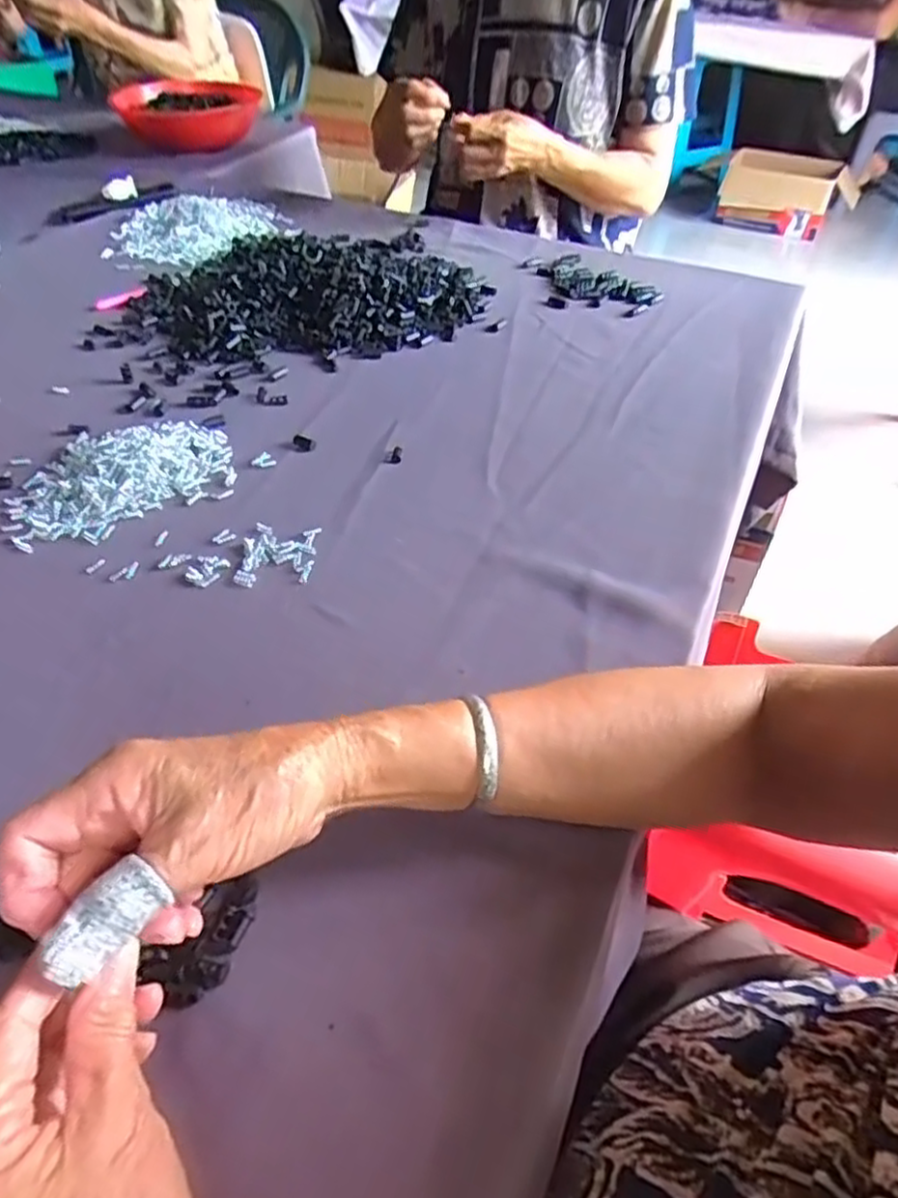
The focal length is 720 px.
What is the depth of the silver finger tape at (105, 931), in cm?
24.7
